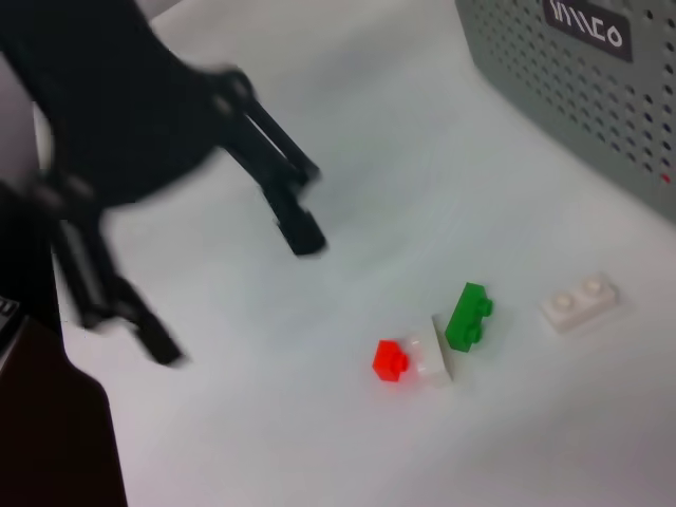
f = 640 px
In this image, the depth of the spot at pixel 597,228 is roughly 33cm.
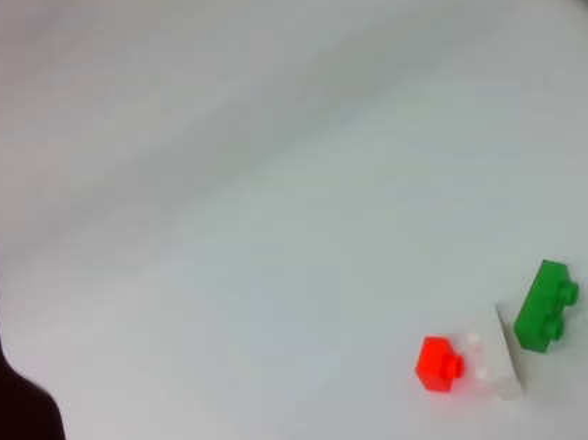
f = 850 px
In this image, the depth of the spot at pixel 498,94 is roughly 40cm.
